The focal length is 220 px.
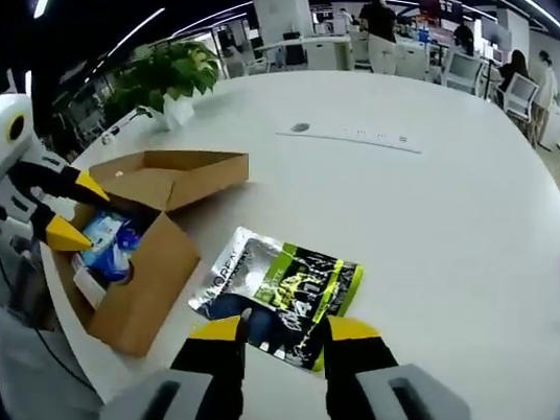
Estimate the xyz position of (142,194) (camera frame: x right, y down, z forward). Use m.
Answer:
(-0.184, -0.023, 0.254)

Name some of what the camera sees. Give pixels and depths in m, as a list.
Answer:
- cardboard box [146,252]: 0.187 m
- potted plant [162,74]: 0.480 m
- round white table [449,215]: 0.234 m

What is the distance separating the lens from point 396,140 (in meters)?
0.364

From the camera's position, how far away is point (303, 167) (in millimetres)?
350

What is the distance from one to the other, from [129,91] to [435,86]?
3.461 feet

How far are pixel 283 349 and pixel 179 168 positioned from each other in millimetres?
358

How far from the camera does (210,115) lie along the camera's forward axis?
637mm

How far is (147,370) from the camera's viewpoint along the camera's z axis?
0.170 metres

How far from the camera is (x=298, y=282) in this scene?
22.0 centimetres

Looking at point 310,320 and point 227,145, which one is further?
point 227,145

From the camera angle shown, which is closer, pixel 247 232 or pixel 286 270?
pixel 286 270

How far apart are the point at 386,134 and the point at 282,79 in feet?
1.906

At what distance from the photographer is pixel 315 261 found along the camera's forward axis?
23.3 centimetres

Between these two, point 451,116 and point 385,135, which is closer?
point 385,135

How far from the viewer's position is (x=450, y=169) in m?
0.289

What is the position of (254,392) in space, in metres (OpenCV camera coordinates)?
(-0.025, 0.167, 0.151)

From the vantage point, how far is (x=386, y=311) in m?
0.180

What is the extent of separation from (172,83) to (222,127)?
22.6 centimetres
